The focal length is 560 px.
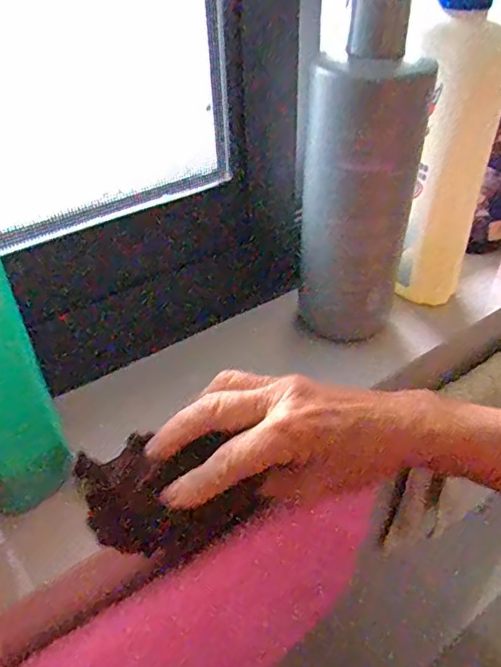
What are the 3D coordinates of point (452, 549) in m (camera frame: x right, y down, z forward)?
(0.122, 0.130, 0.328)

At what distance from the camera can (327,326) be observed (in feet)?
1.402

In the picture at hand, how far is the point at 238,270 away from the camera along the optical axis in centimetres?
43.3

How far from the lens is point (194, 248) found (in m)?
0.438

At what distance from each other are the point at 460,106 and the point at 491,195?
0.112 meters

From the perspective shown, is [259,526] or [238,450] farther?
[259,526]

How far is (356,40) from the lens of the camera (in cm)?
31.1

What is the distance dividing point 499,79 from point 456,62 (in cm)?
2.9

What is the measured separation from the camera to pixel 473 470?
31.5cm

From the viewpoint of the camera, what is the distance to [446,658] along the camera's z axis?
12.77 inches

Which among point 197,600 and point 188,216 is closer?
point 197,600

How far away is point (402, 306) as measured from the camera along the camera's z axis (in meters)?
0.457

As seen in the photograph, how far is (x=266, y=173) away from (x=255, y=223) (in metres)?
0.039

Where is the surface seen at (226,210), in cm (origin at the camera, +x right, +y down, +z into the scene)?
(-1.7, -9.1, 41.6)

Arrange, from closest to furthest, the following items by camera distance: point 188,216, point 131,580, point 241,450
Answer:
point 241,450 < point 131,580 < point 188,216

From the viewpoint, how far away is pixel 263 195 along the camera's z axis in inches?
15.50

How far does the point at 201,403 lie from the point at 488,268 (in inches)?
12.91

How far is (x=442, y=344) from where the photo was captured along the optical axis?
443 millimetres

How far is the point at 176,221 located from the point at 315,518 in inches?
9.56

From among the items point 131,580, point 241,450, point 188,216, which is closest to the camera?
point 241,450

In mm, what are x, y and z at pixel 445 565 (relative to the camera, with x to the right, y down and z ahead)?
(118, 141, 329)

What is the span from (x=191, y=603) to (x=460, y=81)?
14.80 inches

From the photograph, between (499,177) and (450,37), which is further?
(499,177)
